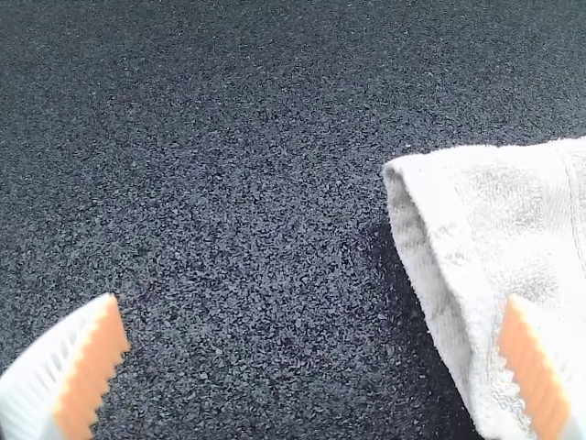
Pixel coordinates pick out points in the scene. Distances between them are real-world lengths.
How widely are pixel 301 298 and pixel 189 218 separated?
5.9cm

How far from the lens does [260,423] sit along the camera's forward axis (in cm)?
16.7

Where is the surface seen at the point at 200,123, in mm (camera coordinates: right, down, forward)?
(-57, -51, 232)

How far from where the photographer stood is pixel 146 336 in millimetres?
179

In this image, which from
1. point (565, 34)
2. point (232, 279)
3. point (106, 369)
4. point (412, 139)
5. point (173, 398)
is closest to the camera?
point (106, 369)

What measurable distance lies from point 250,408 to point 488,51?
24.0 cm

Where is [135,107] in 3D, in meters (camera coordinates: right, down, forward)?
(-0.094, -0.062, 0.235)

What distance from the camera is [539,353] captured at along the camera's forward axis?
8.1 cm

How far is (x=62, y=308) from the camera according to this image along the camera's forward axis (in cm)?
18.1

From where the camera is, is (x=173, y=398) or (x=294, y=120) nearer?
(x=173, y=398)

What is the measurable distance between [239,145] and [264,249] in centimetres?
5.5

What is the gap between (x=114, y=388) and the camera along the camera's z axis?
168mm

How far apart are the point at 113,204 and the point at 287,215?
7.9cm

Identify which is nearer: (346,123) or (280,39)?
(346,123)

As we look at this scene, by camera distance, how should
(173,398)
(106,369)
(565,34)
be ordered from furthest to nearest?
(565,34) > (173,398) > (106,369)

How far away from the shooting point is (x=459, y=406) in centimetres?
17.3

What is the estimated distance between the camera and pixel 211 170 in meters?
0.219

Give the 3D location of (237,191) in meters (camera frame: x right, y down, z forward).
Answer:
(-0.035, -0.016, 0.214)

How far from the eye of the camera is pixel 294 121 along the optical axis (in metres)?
0.235

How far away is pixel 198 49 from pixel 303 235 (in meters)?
0.131

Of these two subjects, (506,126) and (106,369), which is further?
(506,126)

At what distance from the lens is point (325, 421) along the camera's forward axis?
169 mm
